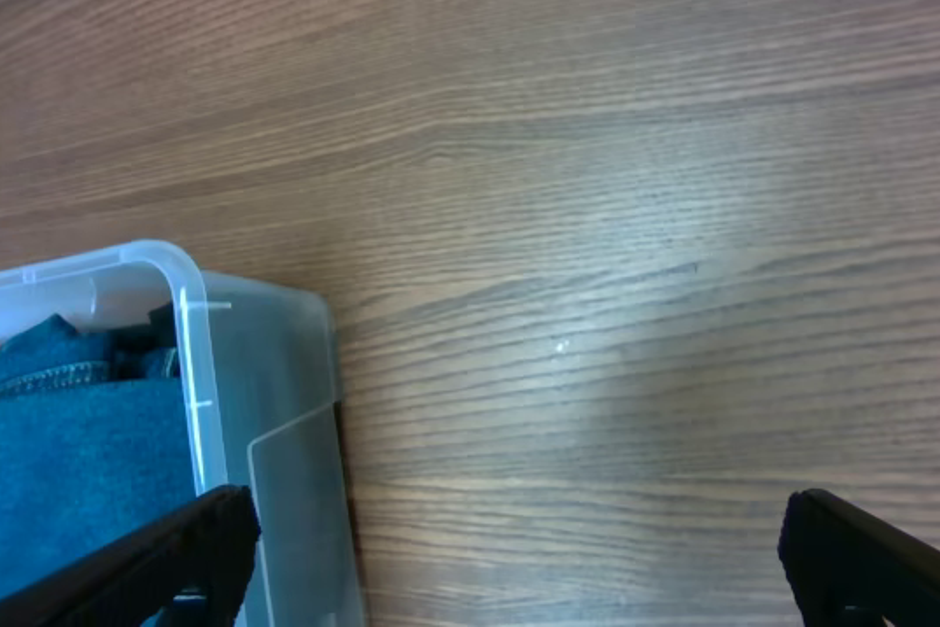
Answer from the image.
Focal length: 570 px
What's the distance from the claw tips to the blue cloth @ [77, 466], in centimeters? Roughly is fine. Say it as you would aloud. Twenty-six centimetres.
